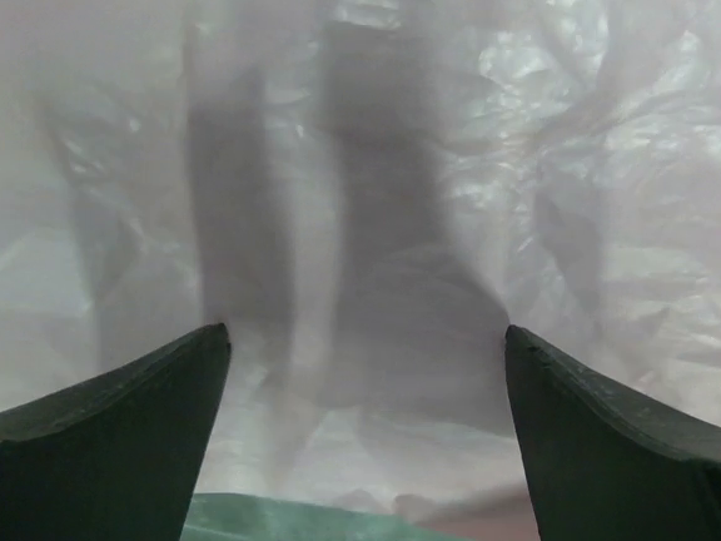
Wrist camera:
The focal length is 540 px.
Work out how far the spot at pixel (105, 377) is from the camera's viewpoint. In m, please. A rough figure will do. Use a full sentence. The range from the camera to the spot at pixel (105, 377) is 0.10 m.
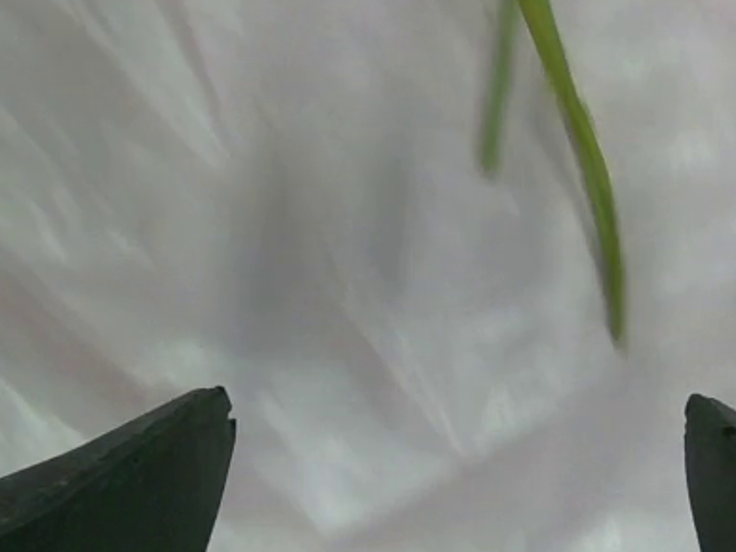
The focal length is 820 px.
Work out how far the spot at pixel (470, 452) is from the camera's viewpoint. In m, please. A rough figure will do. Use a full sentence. The range from the camera to the spot at pixel (470, 452) is 0.29 m.
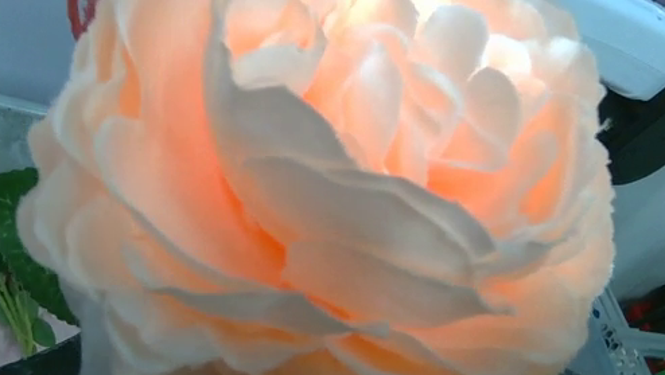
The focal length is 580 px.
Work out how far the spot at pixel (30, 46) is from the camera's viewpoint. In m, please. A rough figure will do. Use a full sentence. The range from the camera to the spot at pixel (30, 46) is 0.66 m.
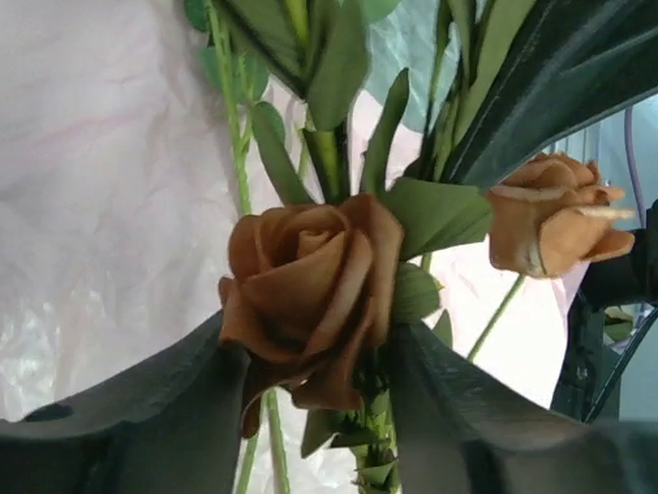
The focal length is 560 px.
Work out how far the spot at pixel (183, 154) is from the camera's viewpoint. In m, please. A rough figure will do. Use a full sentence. The range from the camera to the spot at pixel (183, 154) is 0.30 m.
